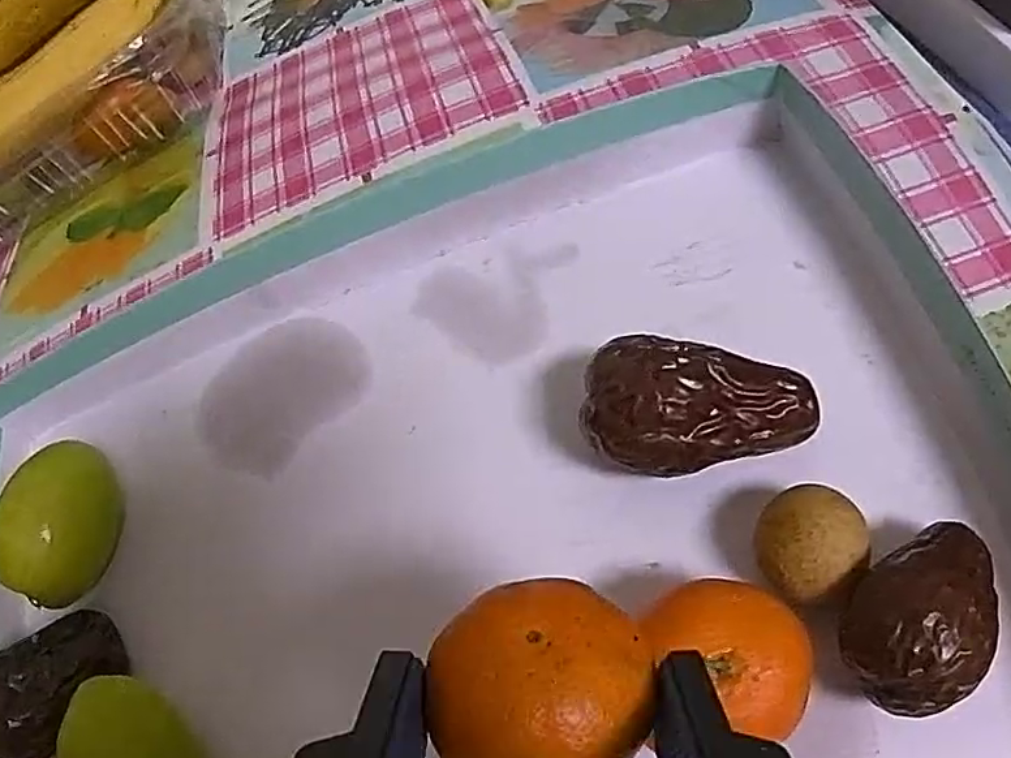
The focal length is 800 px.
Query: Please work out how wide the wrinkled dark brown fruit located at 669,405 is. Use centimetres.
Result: Approximately 3 centimetres
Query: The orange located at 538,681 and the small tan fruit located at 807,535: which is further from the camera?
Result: The small tan fruit
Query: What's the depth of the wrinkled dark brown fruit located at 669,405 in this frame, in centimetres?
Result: Approximately 17 centimetres
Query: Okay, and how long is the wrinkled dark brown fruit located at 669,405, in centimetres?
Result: Approximately 5 centimetres
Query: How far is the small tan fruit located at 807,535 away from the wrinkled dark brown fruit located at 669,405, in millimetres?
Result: Approximately 41 millimetres
